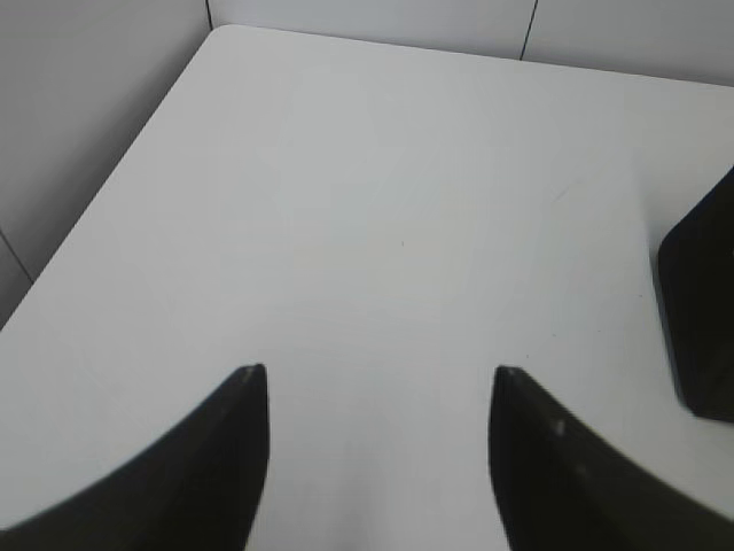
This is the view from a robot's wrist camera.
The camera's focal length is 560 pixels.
depth to the black bag at (700, 311) (centimeters): 34.1
pixel (442, 445) depth from viewpoint (centimeters): 31.4
the black bag at (700, 311) / pixel (422, 482) distance (centimeters): 19.6
3D dist pixel (145, 164) to pixel (187, 349) (centimeters): 18.3
more distant of pixel (145, 164) / pixel (187, 349): pixel (145, 164)
nearer the camera, pixel (618, 116) or pixel (422, 482): pixel (422, 482)
pixel (159, 67) camera distance (centimeters): 53.4
